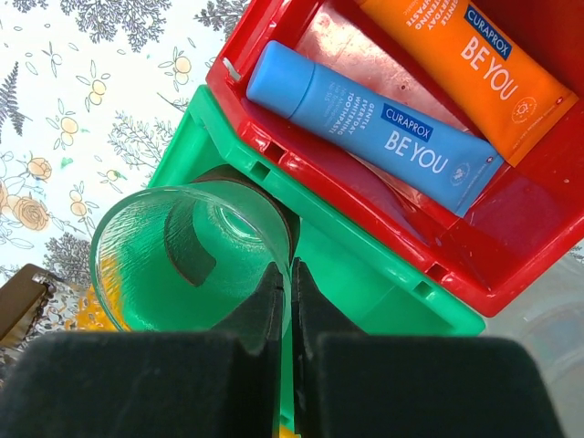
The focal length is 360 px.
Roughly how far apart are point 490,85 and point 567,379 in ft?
0.426

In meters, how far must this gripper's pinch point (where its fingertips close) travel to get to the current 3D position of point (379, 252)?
0.041

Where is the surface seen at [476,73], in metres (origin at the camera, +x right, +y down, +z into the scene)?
(0.087, -0.070, 0.167)

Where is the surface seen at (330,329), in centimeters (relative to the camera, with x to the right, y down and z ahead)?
(0.9, 2.4, 8.0)

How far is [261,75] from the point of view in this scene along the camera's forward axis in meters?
0.153

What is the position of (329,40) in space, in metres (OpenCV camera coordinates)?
(0.021, -0.102, 0.199)

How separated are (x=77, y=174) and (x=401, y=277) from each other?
9.20 inches

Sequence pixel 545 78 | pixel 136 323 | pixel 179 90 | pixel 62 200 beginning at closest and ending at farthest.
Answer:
pixel 136 323 < pixel 545 78 < pixel 179 90 < pixel 62 200

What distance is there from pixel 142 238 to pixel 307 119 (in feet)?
0.301

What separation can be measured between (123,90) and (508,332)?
0.835 feet

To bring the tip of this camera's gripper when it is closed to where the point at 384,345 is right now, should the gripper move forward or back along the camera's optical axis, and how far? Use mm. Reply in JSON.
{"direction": "back", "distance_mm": 116}

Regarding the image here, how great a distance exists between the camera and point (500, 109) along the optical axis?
0.593 feet

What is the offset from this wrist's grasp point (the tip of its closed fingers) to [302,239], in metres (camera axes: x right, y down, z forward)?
(0.008, -0.008, 0.095)

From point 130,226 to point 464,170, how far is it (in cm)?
17.4

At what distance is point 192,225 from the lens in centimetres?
18.6

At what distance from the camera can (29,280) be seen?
0.211 m

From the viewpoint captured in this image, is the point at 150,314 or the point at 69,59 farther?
the point at 69,59

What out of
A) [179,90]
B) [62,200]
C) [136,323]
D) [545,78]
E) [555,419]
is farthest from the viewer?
[62,200]

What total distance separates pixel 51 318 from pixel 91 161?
0.107 m

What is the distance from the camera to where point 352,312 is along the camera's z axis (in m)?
0.258

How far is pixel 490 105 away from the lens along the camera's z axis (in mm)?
178

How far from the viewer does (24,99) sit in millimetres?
243

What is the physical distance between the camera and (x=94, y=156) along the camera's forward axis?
25.0 cm

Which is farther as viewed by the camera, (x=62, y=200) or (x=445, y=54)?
(x=62, y=200)

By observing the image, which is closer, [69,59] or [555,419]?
[555,419]

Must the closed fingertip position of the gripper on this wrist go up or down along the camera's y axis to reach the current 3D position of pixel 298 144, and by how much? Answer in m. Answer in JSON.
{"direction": "up", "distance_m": 0.054}

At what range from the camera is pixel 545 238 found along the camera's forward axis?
0.150 meters
